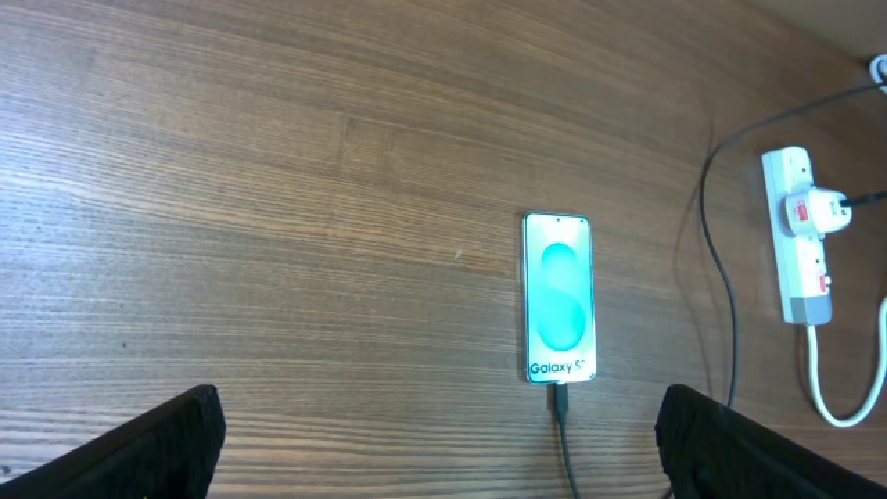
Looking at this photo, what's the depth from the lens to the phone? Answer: 39.3cm
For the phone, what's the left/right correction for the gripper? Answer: right 10.1cm
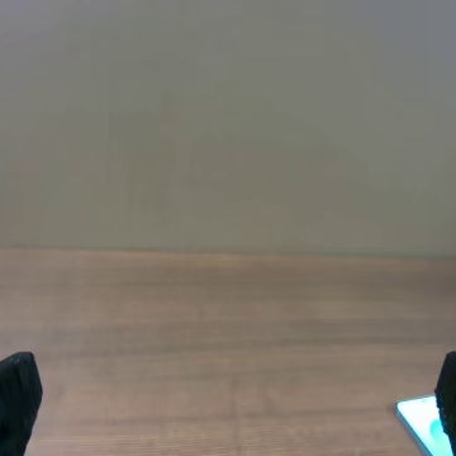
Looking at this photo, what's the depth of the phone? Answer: 40.2cm
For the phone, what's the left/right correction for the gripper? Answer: right 17.2cm
